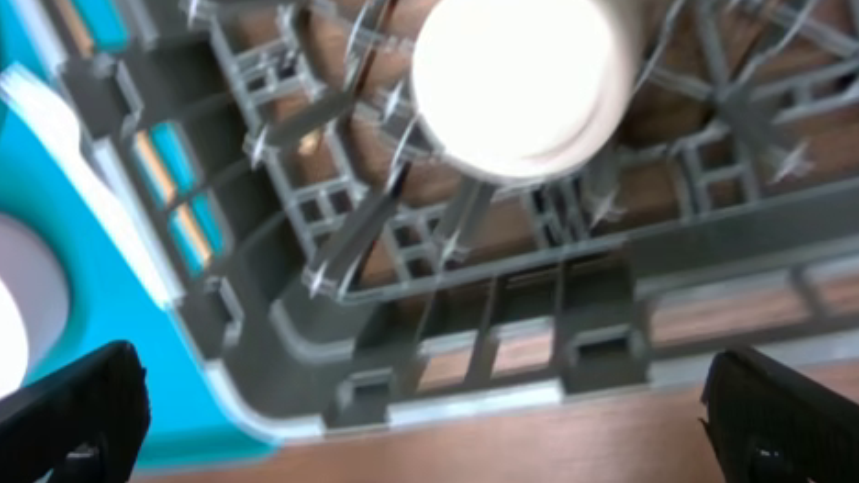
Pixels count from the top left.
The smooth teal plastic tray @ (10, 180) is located 14.6 inches from the end effector's fingertips.
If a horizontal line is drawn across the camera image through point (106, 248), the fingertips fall below it.
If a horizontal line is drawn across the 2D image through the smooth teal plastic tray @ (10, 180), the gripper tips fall below it.
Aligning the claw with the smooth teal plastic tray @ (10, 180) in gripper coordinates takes 10.1 inches left and 3.6 inches down.
